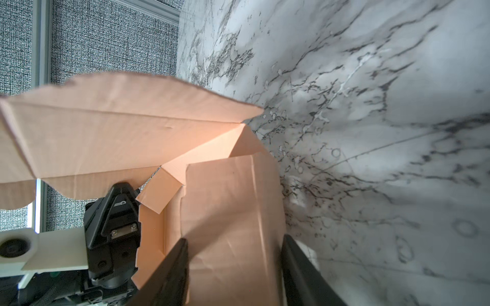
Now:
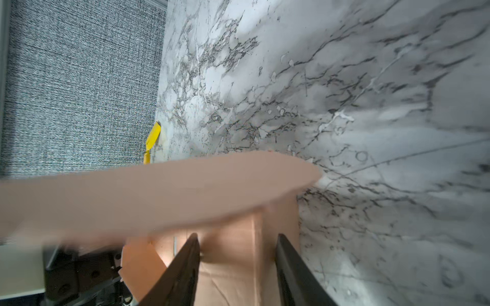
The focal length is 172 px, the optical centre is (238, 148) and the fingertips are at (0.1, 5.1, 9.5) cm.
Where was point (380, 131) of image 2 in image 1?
[349, 130]
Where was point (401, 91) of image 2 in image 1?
[363, 94]
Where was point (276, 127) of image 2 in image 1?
[269, 130]
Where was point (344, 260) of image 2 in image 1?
[325, 245]
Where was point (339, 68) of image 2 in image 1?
[317, 75]
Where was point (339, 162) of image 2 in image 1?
[319, 158]
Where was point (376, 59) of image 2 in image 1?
[344, 67]
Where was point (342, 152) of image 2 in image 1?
[321, 150]
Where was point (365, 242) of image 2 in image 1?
[341, 229]
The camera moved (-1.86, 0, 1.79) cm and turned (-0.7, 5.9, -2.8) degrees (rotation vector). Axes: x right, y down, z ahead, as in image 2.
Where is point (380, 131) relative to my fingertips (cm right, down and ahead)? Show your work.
In image 1: (349, 130)
Lens distortion: small
Corrected for the turn = (349, 130) rotated by (0.7, -5.9, 2.8) degrees = (326, 134)
Parallax in x = 326 - 380 = -54 px
Pixels from centre = 326 - 238 = 88 px
Depth = (focal length * move right - pixels from centre * move ahead) / parallax = (172 * (-1.86) - 88 * 1.79) / (-54) = (-319.92 - 157.52) / (-54) = -477.44 / (-54) = 8.8 cm
Right of the camera = (x - centre x) * depth / focal length = (380 - 238) * 8.8 / 172 = 7.3 cm
Down from the camera = (y - centre y) * depth / focal length = (131 - 148) * 8.8 / 172 = -0.9 cm
Offset = (right, down, depth) - fingertips = (7.3, -0.9, 8.8) - (0.1, 5.1, 9.5) = (7.2, -6.0, -0.7) cm
Would closing now pinch that exact spot? no
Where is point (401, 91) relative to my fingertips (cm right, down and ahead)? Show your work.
In image 1: (363, 94)
Lens distortion: small
Corrected for the turn = (363, 94) rotated by (0.7, -5.9, 2.8) degrees = (340, 101)
Parallax in x = 340 - 401 = -61 px
Pixels from centre = 340 - 238 = 102 px
Depth = (focal length * move right - pixels from centre * move ahead) / parallax = (172 * (-1.86) - 102 * 1.79) / (-61) = (-319.92 - 182.58) / (-61) = -502.5 / (-61) = 8.2 cm
Right of the camera ≈ 7.9 cm
Down from the camera ≈ -2.5 cm
Offset = (right, down, depth) - fingertips = (7.9, -2.5, 8.2) - (0.1, 5.1, 9.5) = (7.8, -7.6, -1.3) cm
Would closing now pinch that exact spot? no
